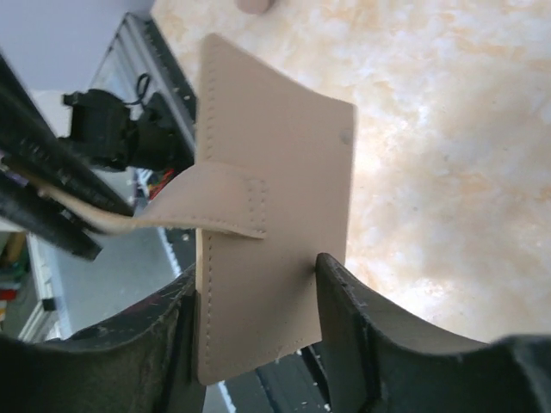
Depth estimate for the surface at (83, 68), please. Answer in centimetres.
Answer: 70.5
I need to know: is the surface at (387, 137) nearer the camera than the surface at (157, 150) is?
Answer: yes
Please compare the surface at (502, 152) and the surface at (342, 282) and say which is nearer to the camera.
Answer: surface at (342, 282)
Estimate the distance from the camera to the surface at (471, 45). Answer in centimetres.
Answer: 28.3
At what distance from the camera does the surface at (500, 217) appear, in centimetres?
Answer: 26.1
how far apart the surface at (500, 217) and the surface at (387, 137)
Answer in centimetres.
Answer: 11.1
